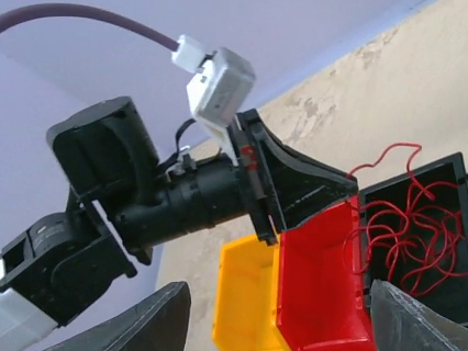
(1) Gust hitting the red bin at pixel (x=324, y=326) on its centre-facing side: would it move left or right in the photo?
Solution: right
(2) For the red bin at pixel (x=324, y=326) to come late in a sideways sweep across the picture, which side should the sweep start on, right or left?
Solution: left
